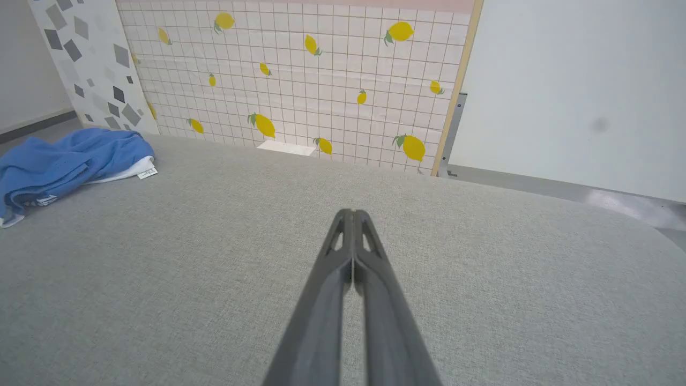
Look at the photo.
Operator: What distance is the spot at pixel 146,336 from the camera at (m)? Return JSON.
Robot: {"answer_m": 0.218}
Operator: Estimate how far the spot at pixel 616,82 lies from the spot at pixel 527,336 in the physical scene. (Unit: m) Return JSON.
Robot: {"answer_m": 1.040}
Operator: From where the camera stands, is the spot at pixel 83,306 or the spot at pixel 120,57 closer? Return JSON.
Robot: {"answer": "spot at pixel 83,306"}
